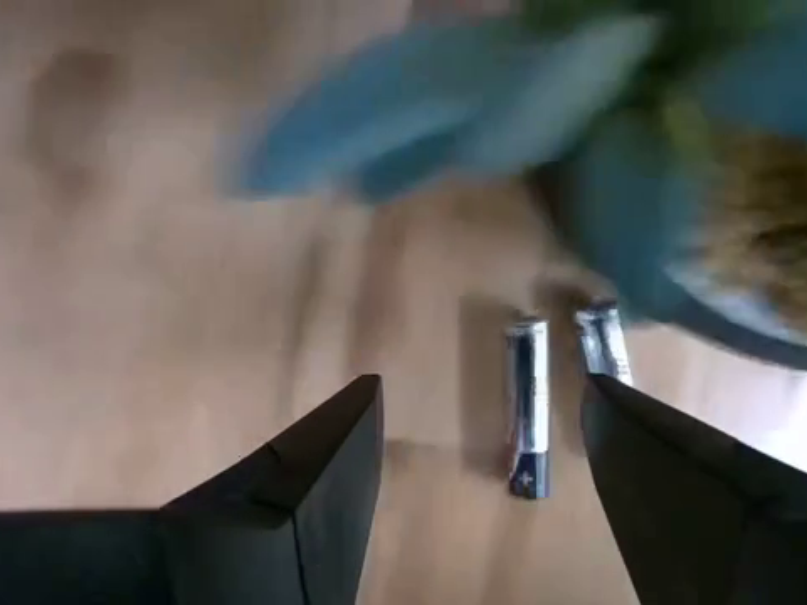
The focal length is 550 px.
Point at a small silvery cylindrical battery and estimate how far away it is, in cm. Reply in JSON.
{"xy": [527, 335], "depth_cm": 13.4}
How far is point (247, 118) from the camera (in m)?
0.121
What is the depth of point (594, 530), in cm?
14.4
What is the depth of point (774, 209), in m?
0.073
